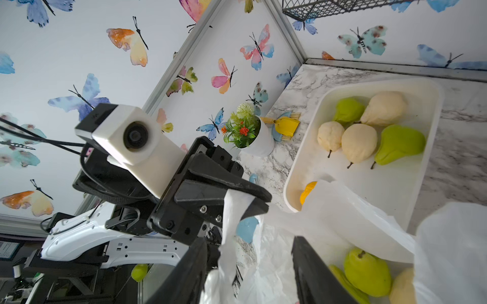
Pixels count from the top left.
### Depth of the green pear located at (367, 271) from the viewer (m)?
0.278

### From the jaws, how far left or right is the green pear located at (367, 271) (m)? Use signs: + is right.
+0.200

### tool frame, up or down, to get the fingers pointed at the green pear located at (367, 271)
down

